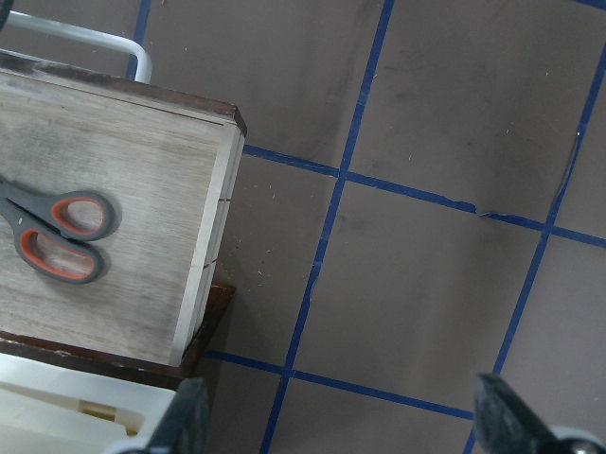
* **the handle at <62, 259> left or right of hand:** left
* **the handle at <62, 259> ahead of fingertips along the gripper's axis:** 0.204 metres
